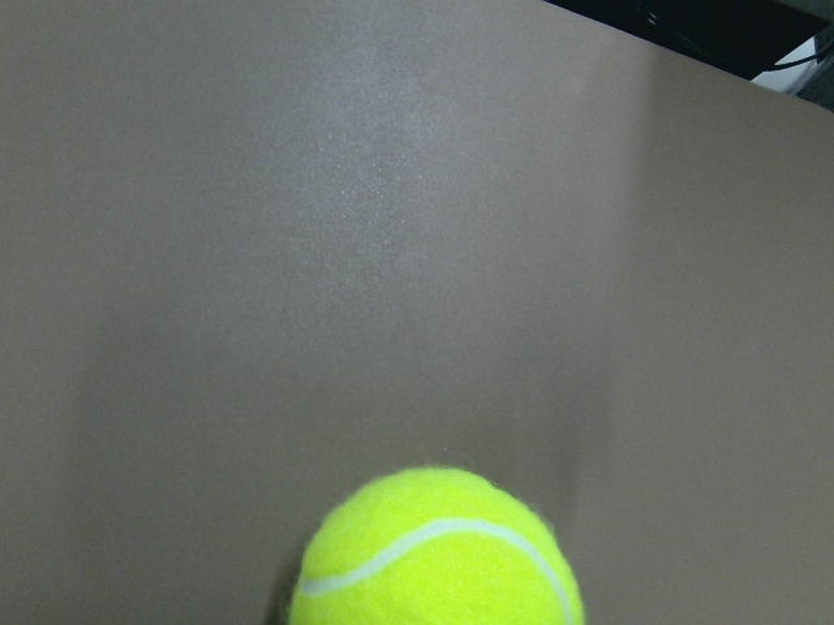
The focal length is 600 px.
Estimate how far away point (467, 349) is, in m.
0.200
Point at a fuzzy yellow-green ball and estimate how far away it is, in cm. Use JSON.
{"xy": [437, 554], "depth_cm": 13.6}
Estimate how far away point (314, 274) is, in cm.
19.1
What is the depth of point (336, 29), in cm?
21.0
